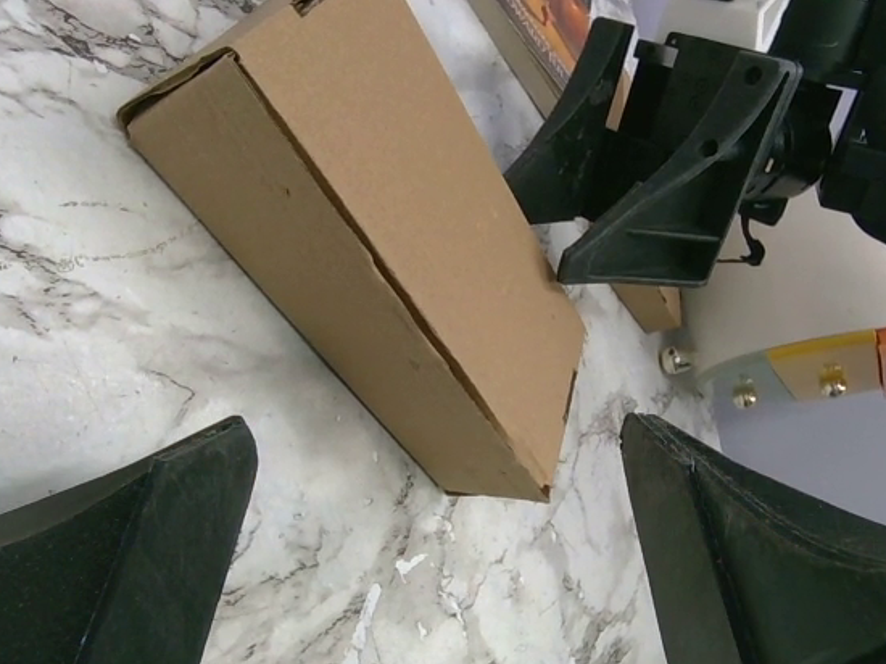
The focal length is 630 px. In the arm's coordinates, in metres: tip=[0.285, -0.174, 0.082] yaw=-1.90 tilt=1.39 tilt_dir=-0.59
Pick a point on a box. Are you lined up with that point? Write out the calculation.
Box: pixel (318, 139)
Going straight down, the gripper lands at: (237, 464)
Gap right in the image ≈ -0.028 m, ignoring height (the point only appears right of the landing spot because of the viewpoint)
Gap up in the image ≈ 0.074 m
Image right, in the arm's axes = (cos(yaw), sin(yaw)) = (cos(-1.90), sin(-1.90)) = (-0.323, -0.946)
Image up, in the arm's axes = (-sin(yaw), cos(yaw)) = (0.946, -0.323)
Move = gap right × image right + gap up × image up = -0.028 × (-0.323, -0.946) + 0.074 × (0.946, -0.323) = (0.079, 0.003) m
Target = tip + move = (0.285, -0.174) + (0.079, 0.003) = (0.364, -0.171) m
Distance to move = √(0.079² + 0.003²) = 0.079 m
Lined up (within 0.02 m)? 0.079 ≥ 0.02, so no
